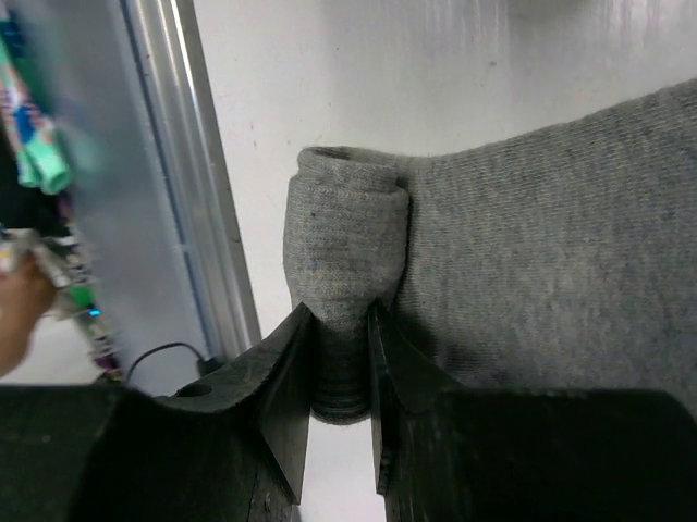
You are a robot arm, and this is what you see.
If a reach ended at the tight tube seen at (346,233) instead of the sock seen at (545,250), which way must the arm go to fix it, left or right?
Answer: right
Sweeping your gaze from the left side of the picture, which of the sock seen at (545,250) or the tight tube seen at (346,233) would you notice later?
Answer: the sock
